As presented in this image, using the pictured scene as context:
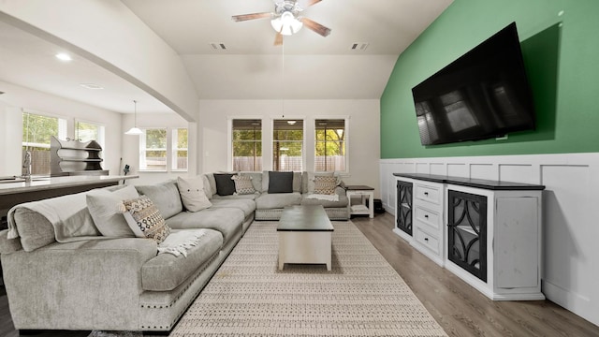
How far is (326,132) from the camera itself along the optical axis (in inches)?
256

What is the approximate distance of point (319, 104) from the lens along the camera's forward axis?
641cm

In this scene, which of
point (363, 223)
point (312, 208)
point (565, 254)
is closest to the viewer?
point (565, 254)

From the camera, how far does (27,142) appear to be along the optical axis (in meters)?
5.60

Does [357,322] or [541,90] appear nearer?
[357,322]

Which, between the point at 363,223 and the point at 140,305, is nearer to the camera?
the point at 140,305

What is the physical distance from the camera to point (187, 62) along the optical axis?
5305 millimetres

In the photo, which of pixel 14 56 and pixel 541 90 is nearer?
pixel 541 90

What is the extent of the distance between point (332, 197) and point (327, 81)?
112 inches

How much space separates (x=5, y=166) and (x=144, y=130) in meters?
3.45

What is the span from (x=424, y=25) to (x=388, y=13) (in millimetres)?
758

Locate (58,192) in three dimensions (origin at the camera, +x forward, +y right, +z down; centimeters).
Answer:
(299, -295, 29)

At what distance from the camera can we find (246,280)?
7.63ft

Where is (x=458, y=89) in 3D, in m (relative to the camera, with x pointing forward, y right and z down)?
(2.81, 1.83, -0.91)

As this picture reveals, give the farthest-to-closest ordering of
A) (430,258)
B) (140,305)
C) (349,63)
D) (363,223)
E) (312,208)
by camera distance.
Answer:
1. (349,63)
2. (363,223)
3. (312,208)
4. (430,258)
5. (140,305)

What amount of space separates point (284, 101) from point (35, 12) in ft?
15.1

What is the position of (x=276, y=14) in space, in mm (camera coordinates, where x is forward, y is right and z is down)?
(3016, -283, -1898)

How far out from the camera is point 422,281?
7.61 feet

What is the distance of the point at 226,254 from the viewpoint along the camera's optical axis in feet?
9.18

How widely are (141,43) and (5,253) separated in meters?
3.44

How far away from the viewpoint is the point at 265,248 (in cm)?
317

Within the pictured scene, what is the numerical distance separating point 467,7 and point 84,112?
9.04 meters

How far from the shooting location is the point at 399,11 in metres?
3.58
